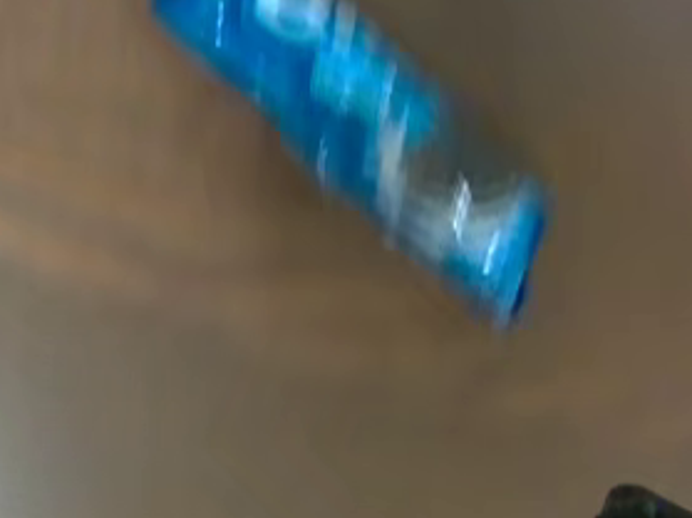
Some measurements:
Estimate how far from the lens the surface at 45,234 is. The surface at 45,234 lies at roughly 29.6 centimeters from the camera.
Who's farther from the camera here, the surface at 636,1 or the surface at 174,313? Out of the surface at 636,1 and the surface at 174,313, the one further from the camera is the surface at 636,1.
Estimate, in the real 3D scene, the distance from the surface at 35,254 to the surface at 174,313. The surface at 35,254 and the surface at 174,313 are 5.9 centimeters apart.
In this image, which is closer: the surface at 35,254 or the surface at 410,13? Between the surface at 35,254 and the surface at 410,13, the lens is nearest to the surface at 35,254.
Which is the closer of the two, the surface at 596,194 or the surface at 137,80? Checking the surface at 596,194 against the surface at 137,80, the one with less depth is the surface at 137,80.
